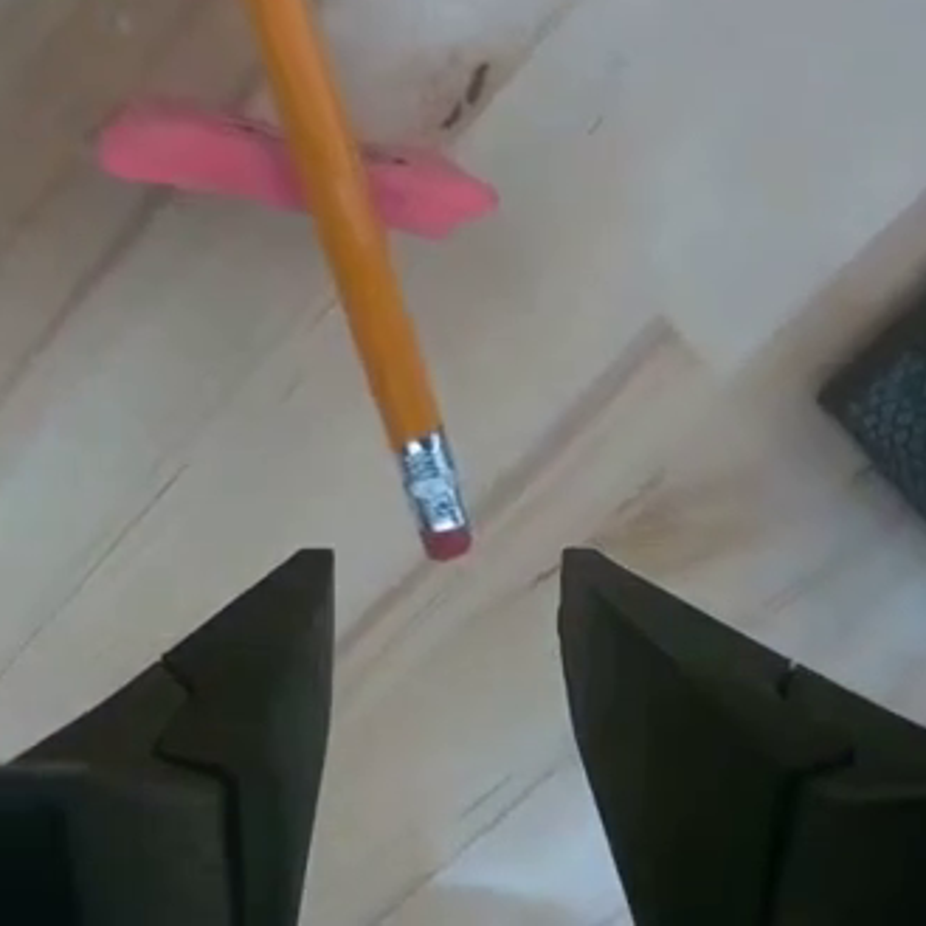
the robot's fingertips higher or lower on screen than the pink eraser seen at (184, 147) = lower
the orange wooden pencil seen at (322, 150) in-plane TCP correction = 1 centimetre to the left; 5 centimetres up
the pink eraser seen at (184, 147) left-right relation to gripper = left
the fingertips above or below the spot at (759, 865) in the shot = above
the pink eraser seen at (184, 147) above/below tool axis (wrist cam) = 5 centimetres up
